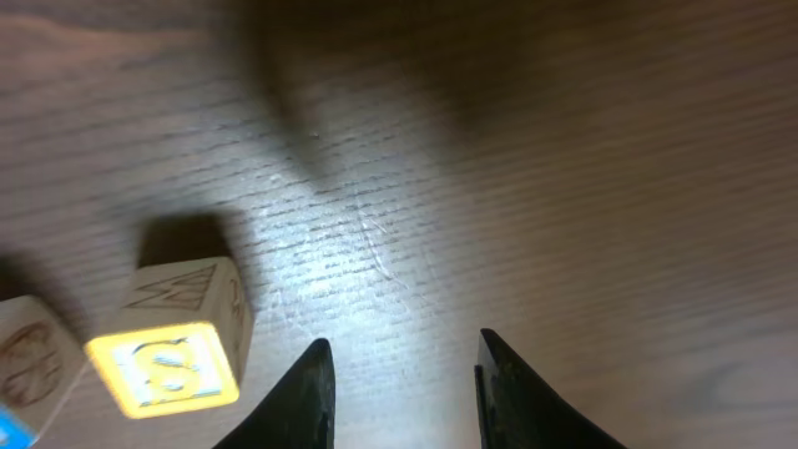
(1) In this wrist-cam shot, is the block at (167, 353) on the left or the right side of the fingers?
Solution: Left.
